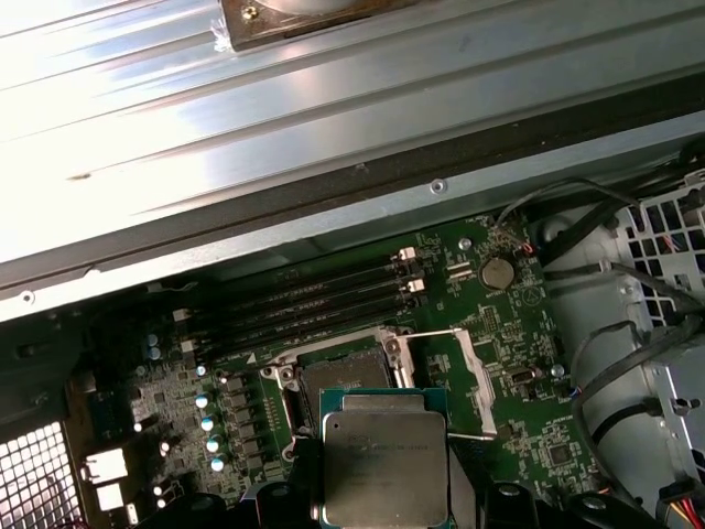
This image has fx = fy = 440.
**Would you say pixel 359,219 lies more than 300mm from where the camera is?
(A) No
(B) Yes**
A

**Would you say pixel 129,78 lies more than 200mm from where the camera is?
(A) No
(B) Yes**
B

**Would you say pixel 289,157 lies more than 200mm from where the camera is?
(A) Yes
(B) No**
A

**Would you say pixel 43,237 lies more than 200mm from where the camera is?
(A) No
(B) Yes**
B

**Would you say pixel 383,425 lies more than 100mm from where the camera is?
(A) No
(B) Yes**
B

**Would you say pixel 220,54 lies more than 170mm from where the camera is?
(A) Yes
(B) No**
A

